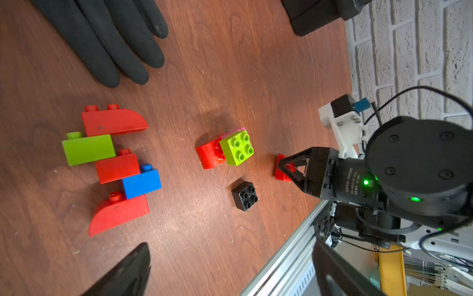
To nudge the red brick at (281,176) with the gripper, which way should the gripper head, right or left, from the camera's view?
Right.

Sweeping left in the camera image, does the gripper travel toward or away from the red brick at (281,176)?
Away from.

